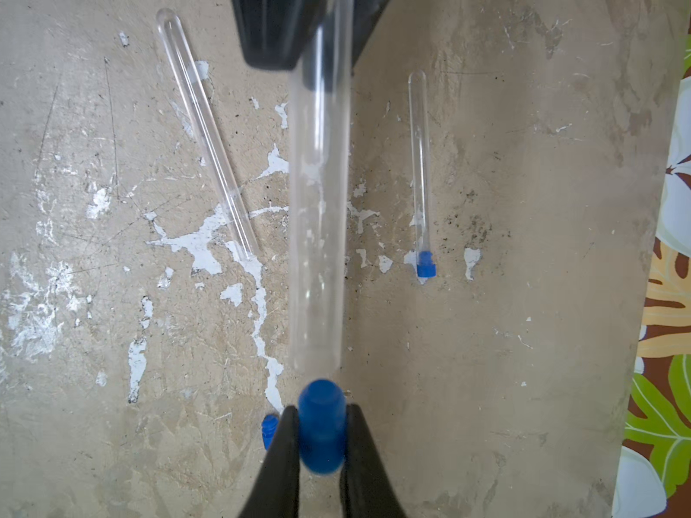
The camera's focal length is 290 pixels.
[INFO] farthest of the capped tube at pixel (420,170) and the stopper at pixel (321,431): the capped tube
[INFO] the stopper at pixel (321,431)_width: 13 mm
